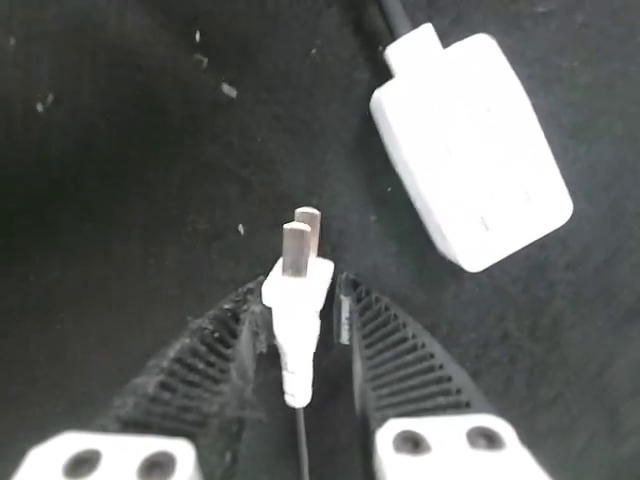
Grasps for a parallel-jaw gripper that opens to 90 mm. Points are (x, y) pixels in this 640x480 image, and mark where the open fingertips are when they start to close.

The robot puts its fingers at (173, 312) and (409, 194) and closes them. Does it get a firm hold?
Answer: No

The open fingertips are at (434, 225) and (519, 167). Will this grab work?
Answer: No

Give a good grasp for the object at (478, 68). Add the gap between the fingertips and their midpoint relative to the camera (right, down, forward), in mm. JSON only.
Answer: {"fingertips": [[357, 193], [545, 91]], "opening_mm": 53, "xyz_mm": [34, -22, 113]}

